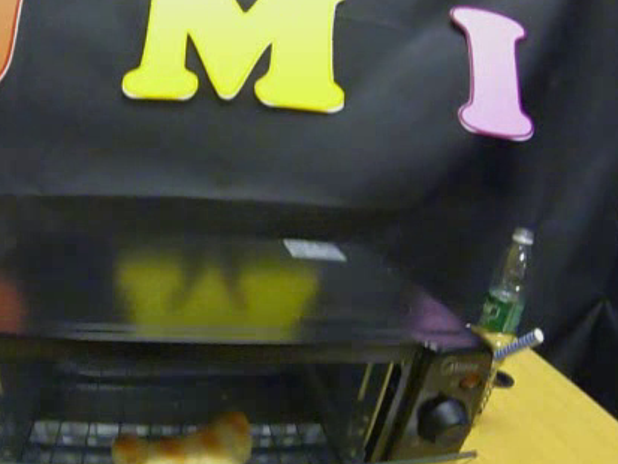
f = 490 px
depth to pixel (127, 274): 279 mm
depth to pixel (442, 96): 724 mm
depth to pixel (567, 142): 832 mm
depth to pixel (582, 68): 819 mm
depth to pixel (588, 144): 826 mm
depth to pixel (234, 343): 205 mm
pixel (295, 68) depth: 652 mm
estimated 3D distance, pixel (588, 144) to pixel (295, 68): 597 mm
